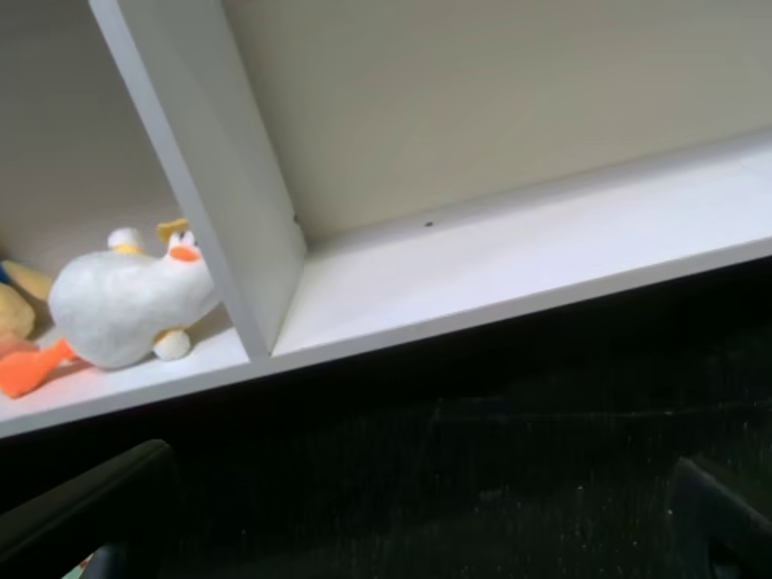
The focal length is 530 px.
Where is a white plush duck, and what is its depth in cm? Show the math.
Position in the image: (131, 298)
Endpoints: (85, 256), (111, 367)
Span in pixels = √((111 − 85)² + (367 − 256)²) = 114 px
Physical span ≈ 7.3 cm
Depth = focal length × physical span / span in pixels = 530 × 7.3 / 114 = 33.9 cm
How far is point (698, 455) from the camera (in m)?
0.29
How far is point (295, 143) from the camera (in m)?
0.45
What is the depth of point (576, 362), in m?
0.39
